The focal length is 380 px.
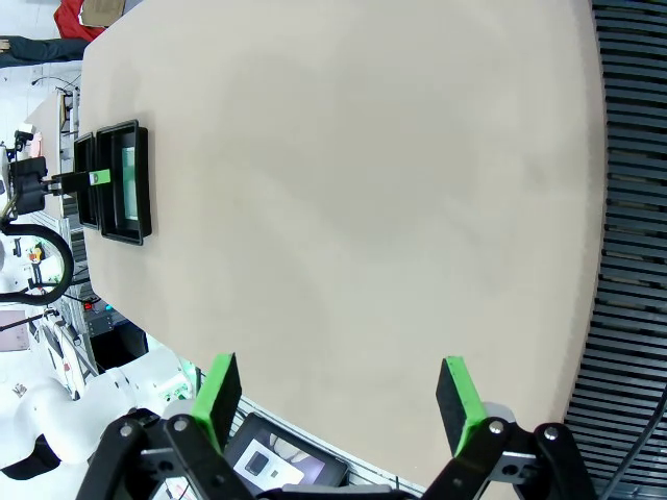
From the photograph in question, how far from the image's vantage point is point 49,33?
2091mm

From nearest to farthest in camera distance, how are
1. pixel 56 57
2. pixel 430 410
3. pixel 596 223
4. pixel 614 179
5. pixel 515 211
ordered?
pixel 614 179, pixel 596 223, pixel 515 211, pixel 430 410, pixel 56 57

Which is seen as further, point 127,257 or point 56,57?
point 56,57

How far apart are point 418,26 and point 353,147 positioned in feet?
0.383

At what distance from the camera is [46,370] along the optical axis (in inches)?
87.71

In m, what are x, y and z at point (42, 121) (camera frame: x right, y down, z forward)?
(-1.522, -0.723, 1.420)

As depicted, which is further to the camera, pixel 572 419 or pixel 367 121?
pixel 367 121

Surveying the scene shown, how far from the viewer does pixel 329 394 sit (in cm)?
38.4

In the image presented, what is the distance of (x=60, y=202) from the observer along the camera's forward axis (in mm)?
1326

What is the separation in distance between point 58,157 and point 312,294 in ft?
5.097

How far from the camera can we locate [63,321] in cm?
165.5

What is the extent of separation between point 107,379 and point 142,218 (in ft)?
1.516

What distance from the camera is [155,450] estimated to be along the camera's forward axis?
0.275ft

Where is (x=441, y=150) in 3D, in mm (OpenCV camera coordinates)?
(81, -82, 264)

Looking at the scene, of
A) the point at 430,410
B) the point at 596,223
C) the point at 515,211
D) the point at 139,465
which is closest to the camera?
the point at 139,465

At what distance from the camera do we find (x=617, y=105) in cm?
16.7

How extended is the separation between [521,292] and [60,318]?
2243mm

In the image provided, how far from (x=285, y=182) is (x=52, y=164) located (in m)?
1.637

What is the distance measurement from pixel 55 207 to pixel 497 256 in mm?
1832

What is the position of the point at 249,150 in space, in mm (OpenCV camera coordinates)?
(-89, -116, 377)

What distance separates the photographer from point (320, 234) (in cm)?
34.6

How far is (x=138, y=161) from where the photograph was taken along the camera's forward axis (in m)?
0.483

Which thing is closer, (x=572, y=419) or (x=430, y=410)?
(x=572, y=419)
